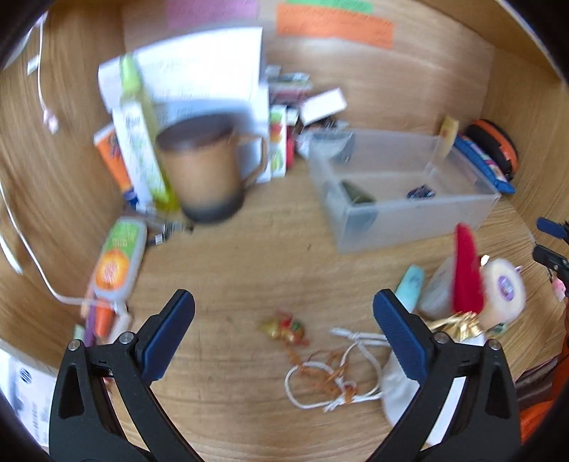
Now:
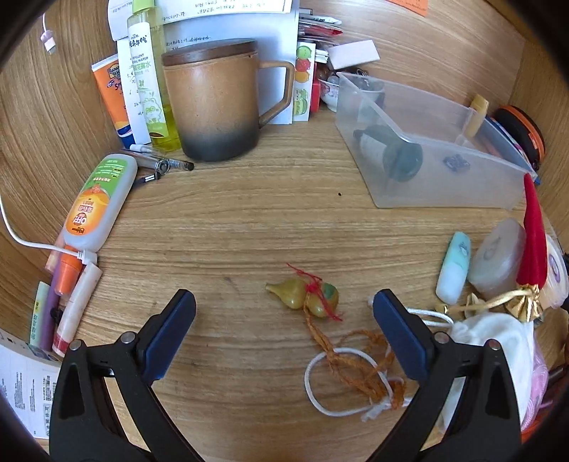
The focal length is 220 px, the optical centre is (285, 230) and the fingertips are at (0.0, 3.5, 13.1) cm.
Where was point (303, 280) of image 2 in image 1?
[279, 318]
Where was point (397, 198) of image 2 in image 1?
[356, 246]
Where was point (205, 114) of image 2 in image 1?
[198, 192]
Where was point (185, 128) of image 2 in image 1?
[184, 201]
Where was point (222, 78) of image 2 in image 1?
[208, 162]
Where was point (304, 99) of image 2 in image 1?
[280, 157]
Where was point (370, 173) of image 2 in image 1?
[334, 225]
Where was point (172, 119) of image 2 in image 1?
[170, 186]
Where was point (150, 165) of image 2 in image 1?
[158, 228]
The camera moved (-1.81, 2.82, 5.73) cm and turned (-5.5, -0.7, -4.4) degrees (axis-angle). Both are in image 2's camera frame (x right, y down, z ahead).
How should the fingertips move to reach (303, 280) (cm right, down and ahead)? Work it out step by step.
In image 1: (279, 318)
Lens distortion: small
Corrected for the turn = (279, 318) rotated by (5.5, 0.7, 4.4) degrees = (276, 294)
Disparity in x = 276 − 303 = -27 px
Pixels from centre = 276 − 285 = -9 px
Depth = (focal length × move right − pixels from centre × move ahead) / disparity = (220 × (-1.81) − (-9) × 5.73) / (-27) = (-398.2 − (-51.57)) / (-27) = -346.63 / (-27) = 12.8 cm
Right of the camera = (x − centre x) × depth / focal length = (303 − 285) × 12.8 / 220 = 1.0 cm
Down from the camera = (y − centre y) × depth / focal length = (280 − 230) × 12.8 / 220 = 2.9 cm
Offset = (right, down, depth) − fingertips = (1.0, 2.9, 12.8) − (0.0, 3.5, 13.1) = (1.0, -0.6, -0.3) cm
Would the fingertips close on that exact spot? yes
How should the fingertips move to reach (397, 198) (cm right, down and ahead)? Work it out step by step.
In image 1: (356, 246)
Lens distortion: too large to triangulate
Depth ≈ 16.7 cm
Right of the camera ≈ 9.5 cm
Down from the camera ≈ -2.7 cm
Offset = (right, down, depth) − fingertips = (9.5, -2.7, 16.7) − (0.0, 3.5, 13.1) = (9.5, -6.2, 3.6) cm
Would the fingertips close on that exact spot? no
